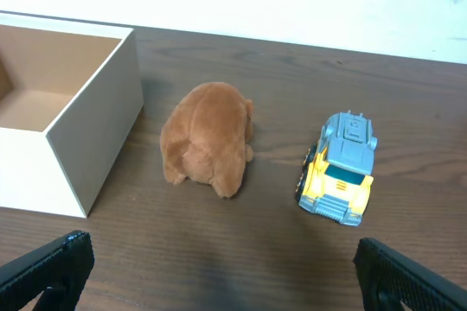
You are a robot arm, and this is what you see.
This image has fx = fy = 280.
Compared with the brown plush toy, the box at (46, 98) sits to the left in the photo.
Camera depth of the box at (46, 98) relative to the brown plush toy: farther.
